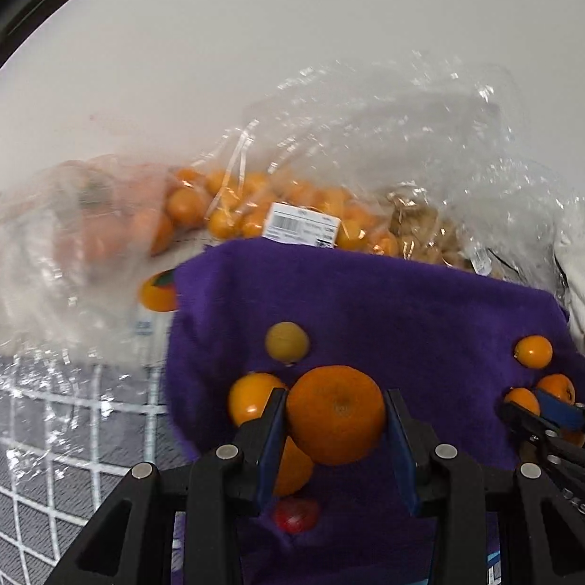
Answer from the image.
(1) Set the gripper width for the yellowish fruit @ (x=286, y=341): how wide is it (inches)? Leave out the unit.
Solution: 1.1
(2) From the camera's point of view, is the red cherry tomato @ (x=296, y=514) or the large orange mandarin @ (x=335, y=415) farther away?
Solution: red cherry tomato
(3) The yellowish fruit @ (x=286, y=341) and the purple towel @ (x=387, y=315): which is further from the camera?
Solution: purple towel
